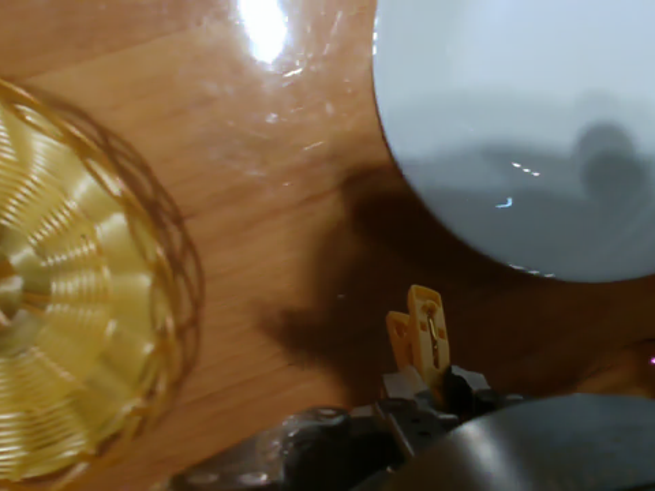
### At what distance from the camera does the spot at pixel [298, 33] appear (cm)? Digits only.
29.0

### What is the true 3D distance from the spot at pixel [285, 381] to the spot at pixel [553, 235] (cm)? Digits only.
15.5

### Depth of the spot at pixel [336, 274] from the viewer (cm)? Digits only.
31.7

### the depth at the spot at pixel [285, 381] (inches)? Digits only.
13.0

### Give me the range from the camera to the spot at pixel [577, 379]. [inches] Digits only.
13.2

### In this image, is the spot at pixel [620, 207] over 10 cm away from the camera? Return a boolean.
True

